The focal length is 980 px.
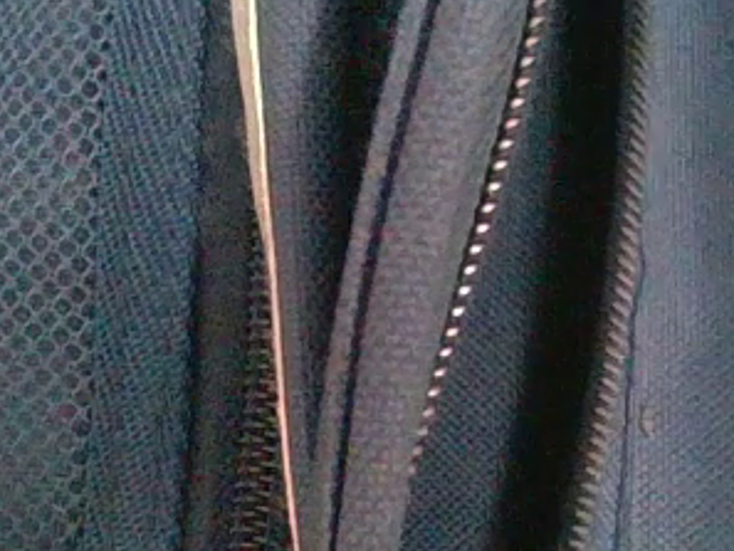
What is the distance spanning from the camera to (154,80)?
0.353ft

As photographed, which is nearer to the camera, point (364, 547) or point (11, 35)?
point (364, 547)

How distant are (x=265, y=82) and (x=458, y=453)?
0.149 ft

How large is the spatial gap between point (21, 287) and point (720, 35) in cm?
9.8

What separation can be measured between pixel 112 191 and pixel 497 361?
47mm

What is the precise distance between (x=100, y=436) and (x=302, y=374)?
0.95 inches

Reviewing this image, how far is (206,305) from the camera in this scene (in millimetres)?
105

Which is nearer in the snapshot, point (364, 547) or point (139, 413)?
point (364, 547)

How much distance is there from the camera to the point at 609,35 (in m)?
0.115

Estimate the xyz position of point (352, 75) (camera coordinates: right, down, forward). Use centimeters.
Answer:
(-0.2, -2.1, 10.3)

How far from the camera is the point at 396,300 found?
7.3cm

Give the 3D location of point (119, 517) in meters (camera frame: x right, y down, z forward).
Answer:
(-0.026, 0.025, 0.100)

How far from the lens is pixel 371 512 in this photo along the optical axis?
71 millimetres

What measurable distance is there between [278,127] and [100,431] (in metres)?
0.037

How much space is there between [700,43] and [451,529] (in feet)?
0.246

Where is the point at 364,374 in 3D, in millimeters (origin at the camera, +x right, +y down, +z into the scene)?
(0, 7, 72)

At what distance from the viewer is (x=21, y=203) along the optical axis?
106 millimetres

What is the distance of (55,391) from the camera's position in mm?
102

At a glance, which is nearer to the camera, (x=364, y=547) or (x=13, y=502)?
(x=364, y=547)

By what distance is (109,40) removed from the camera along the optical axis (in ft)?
0.356

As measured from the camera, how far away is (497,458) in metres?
0.108
